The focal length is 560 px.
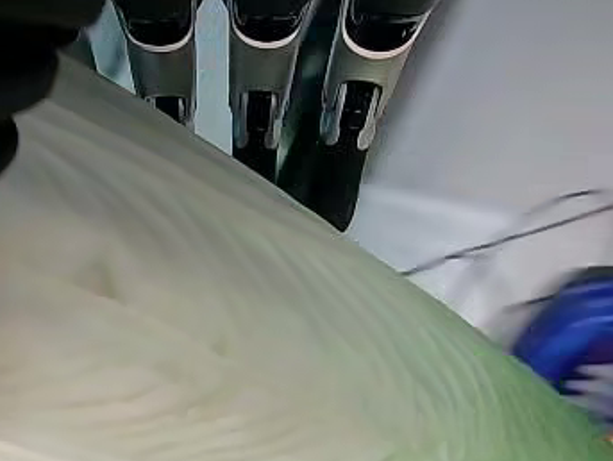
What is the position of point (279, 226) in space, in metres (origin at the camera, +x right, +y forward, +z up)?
(-0.006, 0.135, 0.001)

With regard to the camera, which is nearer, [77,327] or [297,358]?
[77,327]

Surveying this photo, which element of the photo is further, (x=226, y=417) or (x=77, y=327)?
(x=226, y=417)

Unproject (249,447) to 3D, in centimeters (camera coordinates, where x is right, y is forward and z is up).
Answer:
(-1.4, 13.5, -5.4)

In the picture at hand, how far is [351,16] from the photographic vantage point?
138 millimetres

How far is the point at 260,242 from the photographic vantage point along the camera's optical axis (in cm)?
12.8

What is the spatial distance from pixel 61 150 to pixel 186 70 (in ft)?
0.207

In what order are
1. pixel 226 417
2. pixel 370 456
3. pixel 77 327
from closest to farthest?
1. pixel 77 327
2. pixel 226 417
3. pixel 370 456

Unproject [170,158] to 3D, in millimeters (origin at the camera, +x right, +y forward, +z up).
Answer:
(-28, 116, 15)

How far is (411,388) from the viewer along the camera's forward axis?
16.5 cm

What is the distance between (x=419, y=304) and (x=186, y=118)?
8.8cm

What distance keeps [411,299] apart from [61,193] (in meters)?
0.112

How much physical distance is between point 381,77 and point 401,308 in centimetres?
6.2

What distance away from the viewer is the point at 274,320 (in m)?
0.131

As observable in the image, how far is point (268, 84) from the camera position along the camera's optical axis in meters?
0.159

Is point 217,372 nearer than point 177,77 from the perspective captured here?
Yes

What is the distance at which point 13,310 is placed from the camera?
0.297 feet

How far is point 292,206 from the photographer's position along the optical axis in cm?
14.4

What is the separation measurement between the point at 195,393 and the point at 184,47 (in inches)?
3.32

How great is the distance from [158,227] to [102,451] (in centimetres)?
5.3

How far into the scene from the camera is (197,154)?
4.89 inches

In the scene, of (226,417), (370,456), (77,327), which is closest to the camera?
(77,327)

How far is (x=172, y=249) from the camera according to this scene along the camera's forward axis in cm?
10.9
